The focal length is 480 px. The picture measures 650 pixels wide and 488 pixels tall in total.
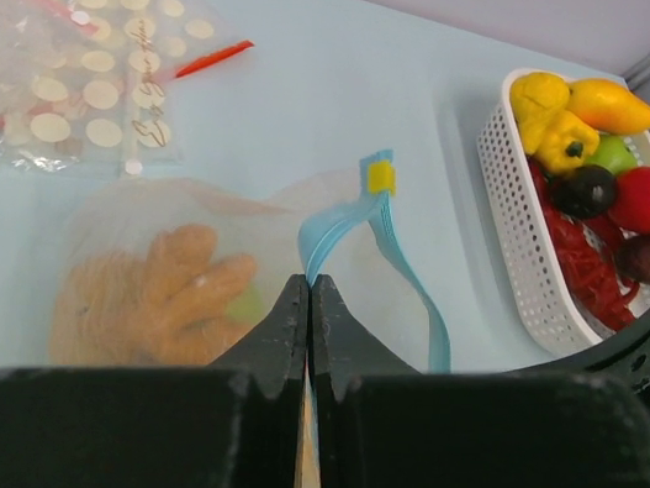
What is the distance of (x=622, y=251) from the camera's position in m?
0.571

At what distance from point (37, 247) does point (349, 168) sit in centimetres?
30.2

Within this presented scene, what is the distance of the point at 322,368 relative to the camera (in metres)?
0.081

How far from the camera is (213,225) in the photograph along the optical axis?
411mm

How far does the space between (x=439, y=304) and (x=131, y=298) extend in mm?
295

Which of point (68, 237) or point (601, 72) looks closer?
point (68, 237)

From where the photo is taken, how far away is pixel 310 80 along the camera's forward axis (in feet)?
1.802

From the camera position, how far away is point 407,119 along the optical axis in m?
0.584

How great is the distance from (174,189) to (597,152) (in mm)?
500

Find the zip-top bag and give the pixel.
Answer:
[152,226]

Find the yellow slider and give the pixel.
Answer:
[380,177]

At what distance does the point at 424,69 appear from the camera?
64.0cm

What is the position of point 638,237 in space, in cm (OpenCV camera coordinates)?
(36.4, -0.7, 56.2)

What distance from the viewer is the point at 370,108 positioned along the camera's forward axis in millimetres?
568

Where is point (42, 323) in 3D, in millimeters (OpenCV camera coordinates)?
(-206, 57, 346)

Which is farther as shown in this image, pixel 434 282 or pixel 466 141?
pixel 466 141

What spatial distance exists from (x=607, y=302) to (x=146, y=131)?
0.497m

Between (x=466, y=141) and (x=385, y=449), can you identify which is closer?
(x=385, y=449)

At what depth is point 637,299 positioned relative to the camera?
583mm
